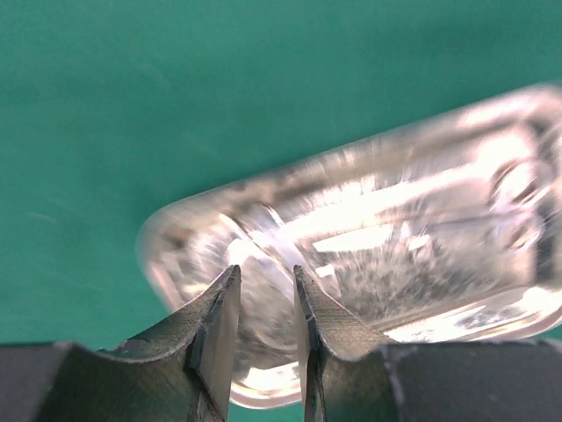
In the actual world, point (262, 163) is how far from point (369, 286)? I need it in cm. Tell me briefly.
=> Going straight from point (262, 163) to point (369, 286) covers 10.2 cm.
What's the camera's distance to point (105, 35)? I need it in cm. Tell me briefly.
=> Measured from the camera, point (105, 35) is 14.9 cm away.
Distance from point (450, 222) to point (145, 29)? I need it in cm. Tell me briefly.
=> The distance separating point (145, 29) and point (450, 222) is roughly 18.6 cm.
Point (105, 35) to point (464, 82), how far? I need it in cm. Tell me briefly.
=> The estimated distance from point (464, 82) to point (105, 35) is 16.8 cm.
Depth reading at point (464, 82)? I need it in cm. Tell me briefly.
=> From the lens, point (464, 82) is about 16.5 cm away.
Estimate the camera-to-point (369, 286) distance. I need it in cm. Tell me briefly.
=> Point (369, 286) lies at roughly 21.4 cm from the camera.
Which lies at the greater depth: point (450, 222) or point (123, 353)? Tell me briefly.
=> Out of point (450, 222) and point (123, 353), the one further from the camera is point (450, 222).
